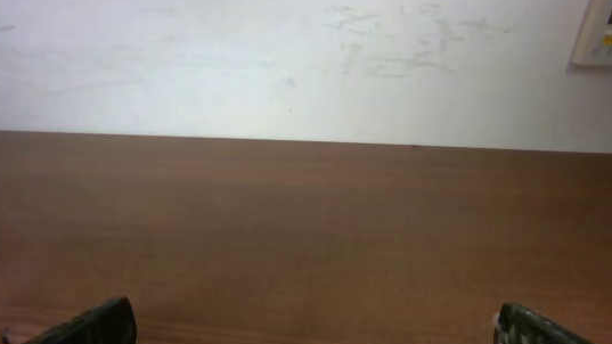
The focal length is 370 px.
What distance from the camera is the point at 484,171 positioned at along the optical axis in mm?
539

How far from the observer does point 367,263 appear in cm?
36.4

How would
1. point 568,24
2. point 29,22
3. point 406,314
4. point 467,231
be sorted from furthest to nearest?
point 29,22 > point 568,24 > point 467,231 > point 406,314

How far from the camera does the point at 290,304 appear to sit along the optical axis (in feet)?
1.05

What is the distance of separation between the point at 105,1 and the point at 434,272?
59.6 centimetres

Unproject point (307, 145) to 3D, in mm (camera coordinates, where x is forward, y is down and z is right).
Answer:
(627, -45, 3)

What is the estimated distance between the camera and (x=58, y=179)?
524 millimetres

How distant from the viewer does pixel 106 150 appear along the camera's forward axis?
0.61 m

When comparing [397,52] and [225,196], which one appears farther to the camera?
[397,52]

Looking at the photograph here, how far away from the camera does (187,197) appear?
479 millimetres

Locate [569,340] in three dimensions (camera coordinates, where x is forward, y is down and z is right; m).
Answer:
(0.068, 0.032, 0.051)

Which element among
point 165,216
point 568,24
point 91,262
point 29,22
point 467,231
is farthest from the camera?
point 29,22

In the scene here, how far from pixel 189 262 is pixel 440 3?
1.568 feet

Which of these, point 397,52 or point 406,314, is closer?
point 406,314

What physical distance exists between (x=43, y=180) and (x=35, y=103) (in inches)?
8.63

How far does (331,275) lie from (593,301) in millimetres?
237

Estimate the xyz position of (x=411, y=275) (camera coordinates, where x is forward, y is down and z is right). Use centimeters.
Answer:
(34.9, 9.9, 10.2)

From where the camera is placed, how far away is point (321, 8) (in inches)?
21.40

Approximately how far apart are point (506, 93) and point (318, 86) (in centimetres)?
29.7

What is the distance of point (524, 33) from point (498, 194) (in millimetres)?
245

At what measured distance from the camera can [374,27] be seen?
1.800ft

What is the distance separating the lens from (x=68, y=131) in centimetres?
67.9

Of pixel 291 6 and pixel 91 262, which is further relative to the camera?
pixel 291 6
